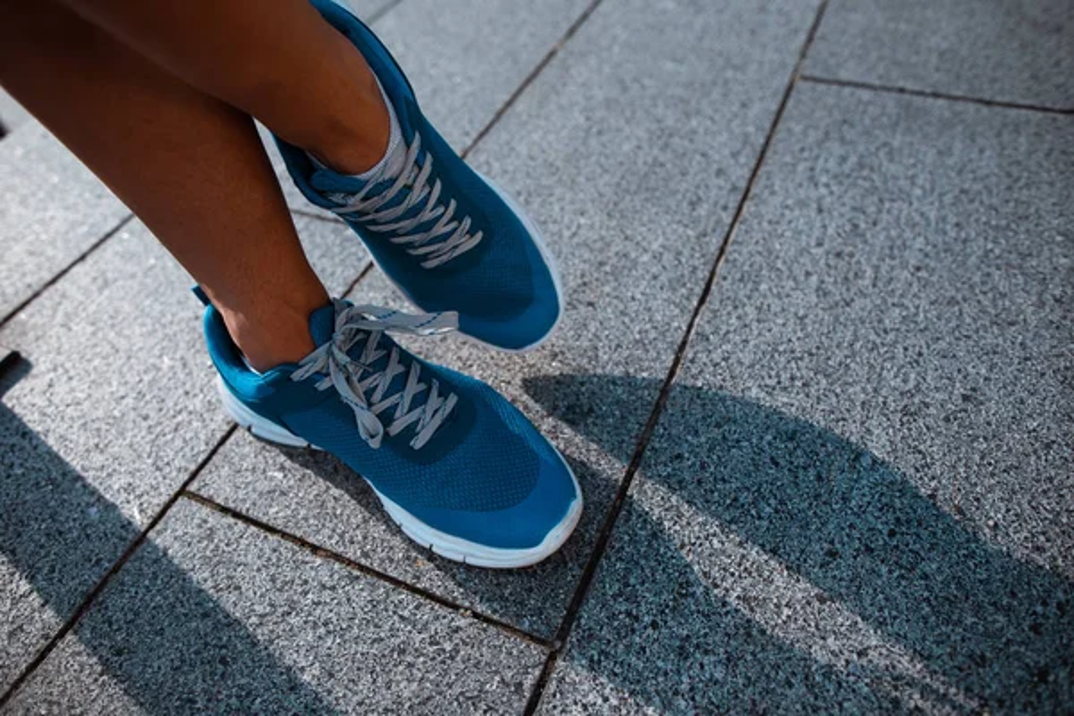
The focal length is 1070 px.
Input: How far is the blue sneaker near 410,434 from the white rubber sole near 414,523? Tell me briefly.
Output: Looks like 56 mm.
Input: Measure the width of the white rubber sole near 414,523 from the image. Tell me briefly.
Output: 104 mm
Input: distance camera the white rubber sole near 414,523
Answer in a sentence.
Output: I'd estimate 665 mm.
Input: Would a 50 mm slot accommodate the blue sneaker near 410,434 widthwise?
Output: Nope.
